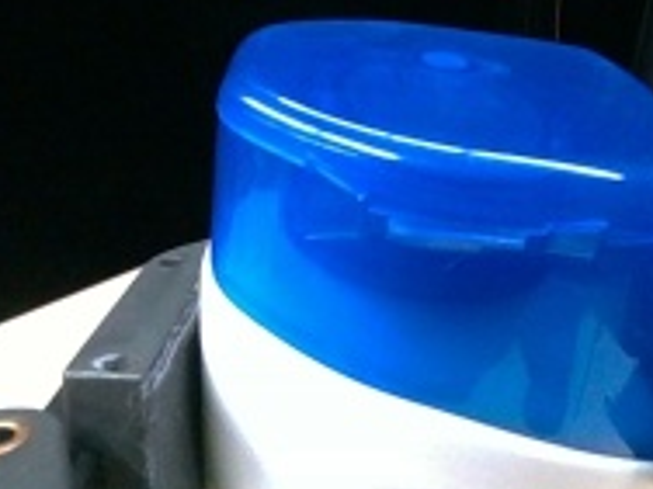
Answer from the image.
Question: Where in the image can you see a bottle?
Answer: (439, 345)

